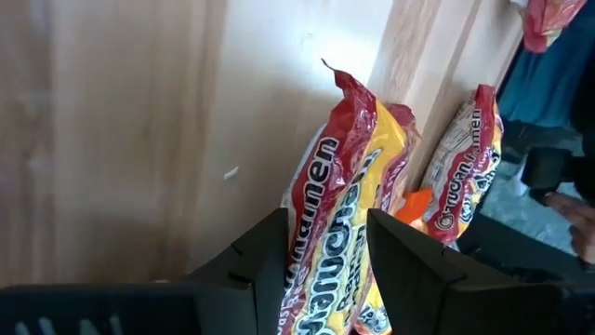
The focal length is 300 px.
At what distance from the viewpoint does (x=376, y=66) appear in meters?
0.151

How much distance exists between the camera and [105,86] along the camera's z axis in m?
0.078

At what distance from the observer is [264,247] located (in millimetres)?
74

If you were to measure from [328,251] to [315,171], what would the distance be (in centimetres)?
2.7

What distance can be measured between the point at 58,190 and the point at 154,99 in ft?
0.117

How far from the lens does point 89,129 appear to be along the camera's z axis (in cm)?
8.0

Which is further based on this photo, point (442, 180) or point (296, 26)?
point (442, 180)

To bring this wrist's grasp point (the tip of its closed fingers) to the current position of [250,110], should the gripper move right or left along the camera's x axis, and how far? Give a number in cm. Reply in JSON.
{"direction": "left", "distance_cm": 2.9}

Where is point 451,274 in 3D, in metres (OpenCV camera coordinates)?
(0.031, 0.021, 0.061)

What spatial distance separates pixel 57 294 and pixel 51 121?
0.189ft

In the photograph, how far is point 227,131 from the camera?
0.109 meters

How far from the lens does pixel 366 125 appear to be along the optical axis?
0.304 ft

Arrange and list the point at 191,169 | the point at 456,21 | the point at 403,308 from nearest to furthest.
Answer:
the point at 403,308, the point at 191,169, the point at 456,21

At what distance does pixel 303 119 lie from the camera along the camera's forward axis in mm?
132

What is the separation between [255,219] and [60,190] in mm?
75

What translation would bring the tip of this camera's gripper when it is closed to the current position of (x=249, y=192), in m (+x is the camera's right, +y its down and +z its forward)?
(-0.032, -0.010, 0.020)

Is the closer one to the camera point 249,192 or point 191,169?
point 191,169

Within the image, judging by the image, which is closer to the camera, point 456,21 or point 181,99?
point 181,99

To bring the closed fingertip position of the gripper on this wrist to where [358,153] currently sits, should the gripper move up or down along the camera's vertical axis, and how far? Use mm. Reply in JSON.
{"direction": "up", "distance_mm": 24}

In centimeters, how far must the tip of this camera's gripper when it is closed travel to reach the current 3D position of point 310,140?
4.6

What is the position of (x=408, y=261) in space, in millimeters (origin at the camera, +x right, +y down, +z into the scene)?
(27, 22, 74)

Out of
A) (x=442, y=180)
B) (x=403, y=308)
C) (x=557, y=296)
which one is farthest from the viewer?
(x=442, y=180)

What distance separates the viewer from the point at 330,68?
0.130m

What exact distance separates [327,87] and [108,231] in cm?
10.0

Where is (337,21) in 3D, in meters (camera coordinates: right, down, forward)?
(0.015, -0.060, 0.122)

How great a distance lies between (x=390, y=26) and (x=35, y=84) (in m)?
0.138

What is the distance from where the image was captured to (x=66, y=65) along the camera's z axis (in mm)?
71
